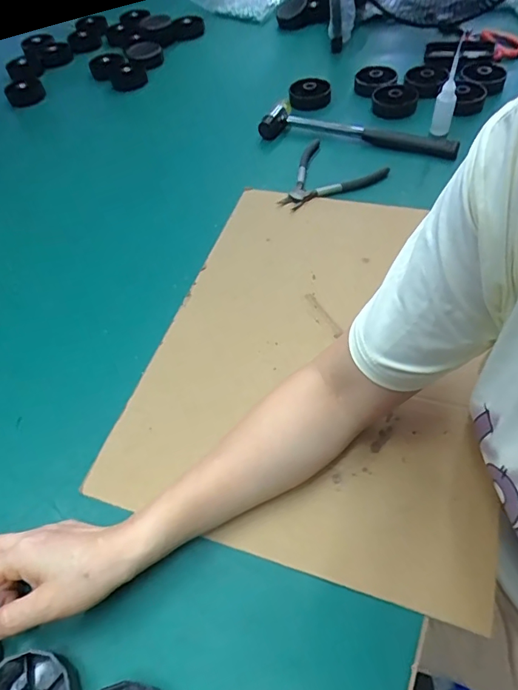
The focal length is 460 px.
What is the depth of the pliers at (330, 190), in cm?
61.7
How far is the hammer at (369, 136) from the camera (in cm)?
65.9
